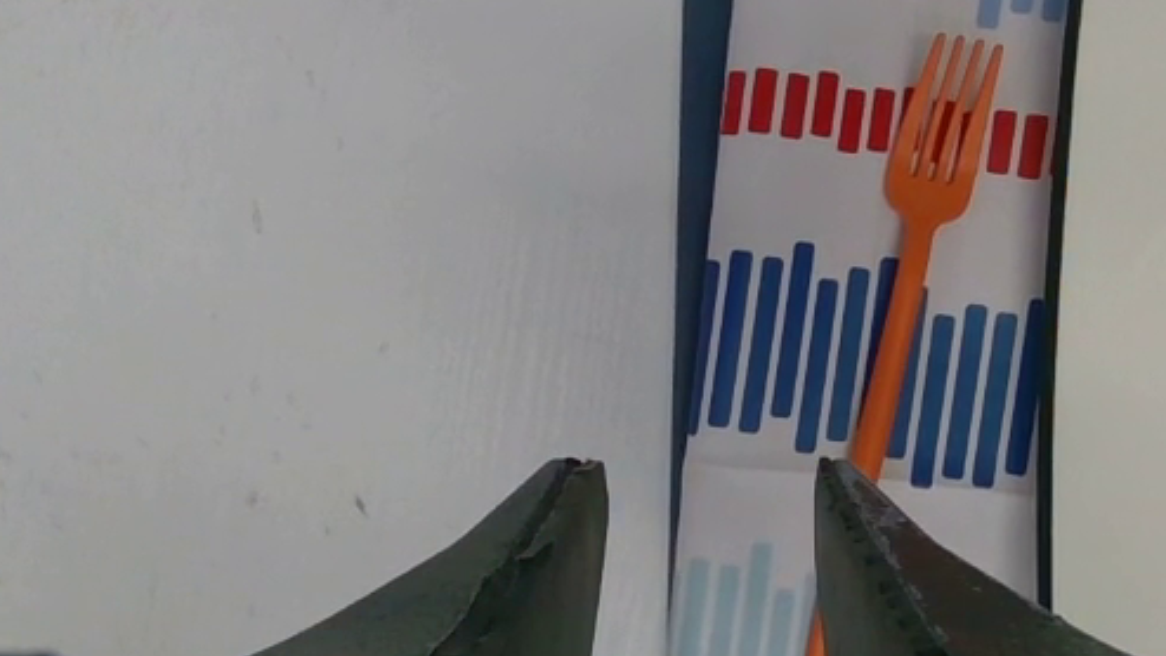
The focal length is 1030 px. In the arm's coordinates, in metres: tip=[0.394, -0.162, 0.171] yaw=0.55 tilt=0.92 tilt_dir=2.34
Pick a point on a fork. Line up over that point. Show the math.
Fork: at (916, 230)
Where the gripper would land: (844, 430)
Error right in the picture ≈ 0.019 m
Error up in the picture ≈ 0.054 m
Picture right, in the arm's axes = (cos(yaw), sin(yaw)) = (cos(0.55), sin(0.55)) = (0.853, 0.523)
Picture up, in the arm's axes = (-sin(yaw), cos(yaw)) = (-0.523, 0.853)
Move = error right × picture right + error up × picture up = 0.019 × (0.853, 0.523) + 0.054 × (-0.523, 0.853) = (-0.012, 0.056) m
Target = tip + move = (0.394, -0.162) + (-0.012, 0.056) = (0.382, -0.106) m
Distance to move = √((-0.012)² + 0.056²) = 0.057 m
Lined up before the move (within 0.02 m)? 0.057 ≥ 0.02, so no
